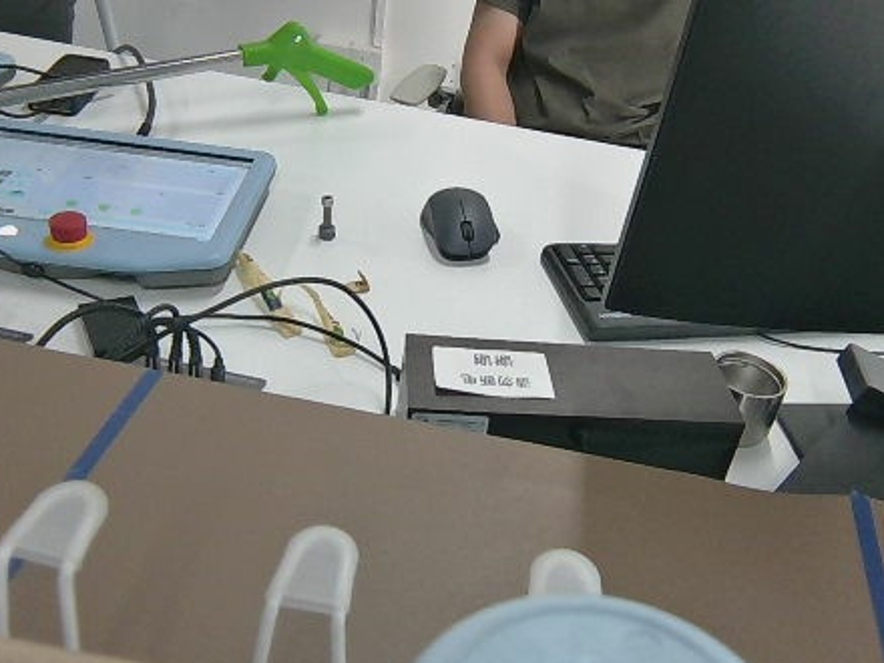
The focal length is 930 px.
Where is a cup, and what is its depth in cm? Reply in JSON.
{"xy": [758, 384], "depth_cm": 71.0}
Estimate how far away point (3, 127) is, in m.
0.898
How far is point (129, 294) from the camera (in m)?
0.749
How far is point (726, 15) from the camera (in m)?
0.472
